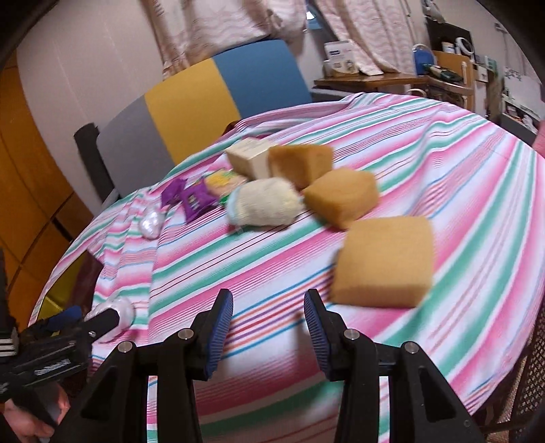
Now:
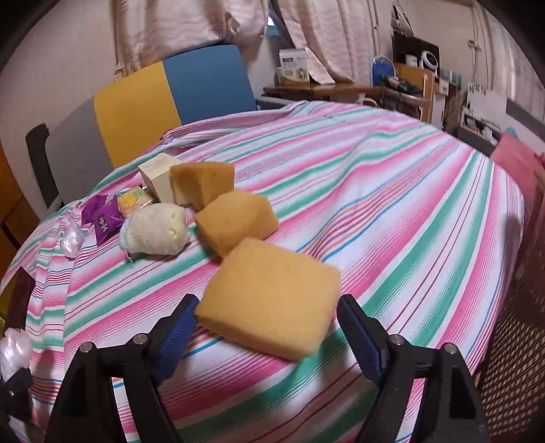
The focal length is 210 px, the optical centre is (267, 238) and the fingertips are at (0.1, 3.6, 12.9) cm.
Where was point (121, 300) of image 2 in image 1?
[232, 269]
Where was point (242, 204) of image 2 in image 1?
[353, 178]
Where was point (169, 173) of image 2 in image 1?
[267, 153]
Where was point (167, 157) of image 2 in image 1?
[255, 141]
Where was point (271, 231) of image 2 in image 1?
[374, 204]
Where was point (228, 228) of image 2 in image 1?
[348, 197]
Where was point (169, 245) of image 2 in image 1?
[286, 214]
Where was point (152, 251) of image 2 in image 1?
[264, 222]
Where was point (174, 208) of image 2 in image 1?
[287, 181]
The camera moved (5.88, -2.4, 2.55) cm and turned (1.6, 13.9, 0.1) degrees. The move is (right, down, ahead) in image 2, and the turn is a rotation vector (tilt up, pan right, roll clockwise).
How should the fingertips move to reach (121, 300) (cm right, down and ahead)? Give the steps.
Same point in image 1: (232, 269)
Lens distortion: too large to triangulate
Depth ≈ 15.9 cm
Right of the camera ≈ -14.1 cm
Down from the camera ≈ 6.0 cm
From the fingertips = (right, down, depth) - fingertips = (-14.1, 6.0, 15.9) - (0.1, 3.6, 12.9) = (-14.2, 2.4, 3.0) cm
Is that point where the fingertips would close? no
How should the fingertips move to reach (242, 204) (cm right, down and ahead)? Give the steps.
Same point in image 1: (353, 178)
Lens distortion: too large to triangulate
Depth ≈ 17.6 cm
Right of the camera = (x - centre x) * depth / focal length = (242 - 267) * 17.6 / 210 = -2.1 cm
Down from the camera = (y - centre y) * depth / focal length = (204 - 238) * 17.6 / 210 = -2.8 cm
From the fingertips = (right, down, depth) - fingertips = (-2.1, -2.8, 17.6) - (0.1, 3.6, 12.9) = (-2.2, -6.4, 4.7) cm
Is that point where the fingertips would close? no
